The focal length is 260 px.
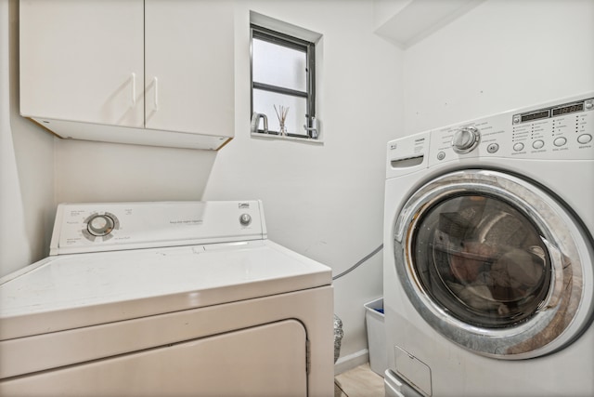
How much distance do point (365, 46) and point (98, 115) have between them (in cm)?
167

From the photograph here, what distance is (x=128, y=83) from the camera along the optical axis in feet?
2.81

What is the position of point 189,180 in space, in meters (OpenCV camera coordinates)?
(-0.52, -0.09, 1.26)

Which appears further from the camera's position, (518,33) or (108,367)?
(518,33)

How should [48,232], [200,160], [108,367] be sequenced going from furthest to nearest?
1. [200,160]
2. [48,232]
3. [108,367]

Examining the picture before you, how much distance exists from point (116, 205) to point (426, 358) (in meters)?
1.32

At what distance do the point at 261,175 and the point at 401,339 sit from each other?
1.02m

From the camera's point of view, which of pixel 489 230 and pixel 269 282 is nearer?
pixel 269 282

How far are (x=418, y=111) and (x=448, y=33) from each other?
493 millimetres

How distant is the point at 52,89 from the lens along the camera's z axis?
0.78 meters

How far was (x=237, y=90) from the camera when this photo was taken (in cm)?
137

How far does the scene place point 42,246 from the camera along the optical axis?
0.92 m

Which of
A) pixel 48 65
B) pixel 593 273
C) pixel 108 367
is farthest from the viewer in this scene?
pixel 48 65

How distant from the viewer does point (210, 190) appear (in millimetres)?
1297

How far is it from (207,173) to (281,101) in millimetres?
698

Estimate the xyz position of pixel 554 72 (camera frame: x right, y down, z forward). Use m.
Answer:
(1.26, -0.61, 1.26)

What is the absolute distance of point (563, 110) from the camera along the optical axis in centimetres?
69

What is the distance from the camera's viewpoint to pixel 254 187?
55.2 inches

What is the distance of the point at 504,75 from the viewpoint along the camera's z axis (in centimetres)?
144

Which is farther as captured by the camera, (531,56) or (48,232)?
(531,56)

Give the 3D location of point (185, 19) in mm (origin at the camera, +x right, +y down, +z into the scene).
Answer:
(-406, -650, 933)

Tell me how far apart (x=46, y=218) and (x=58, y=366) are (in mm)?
759

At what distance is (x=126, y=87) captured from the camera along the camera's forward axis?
2.80 feet
